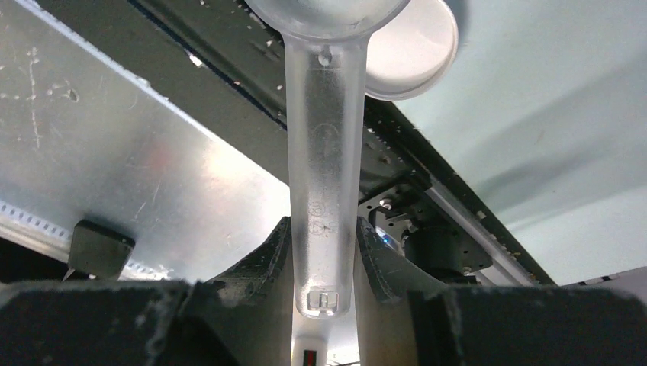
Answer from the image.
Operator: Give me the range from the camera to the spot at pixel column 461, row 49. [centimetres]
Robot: 25 cm
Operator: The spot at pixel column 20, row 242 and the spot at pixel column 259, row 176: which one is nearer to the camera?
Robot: the spot at pixel column 259, row 176
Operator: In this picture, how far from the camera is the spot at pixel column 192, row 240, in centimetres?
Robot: 47 cm
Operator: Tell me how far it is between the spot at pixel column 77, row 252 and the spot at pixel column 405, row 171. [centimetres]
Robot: 51 cm
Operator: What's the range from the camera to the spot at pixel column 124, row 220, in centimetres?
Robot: 45 cm
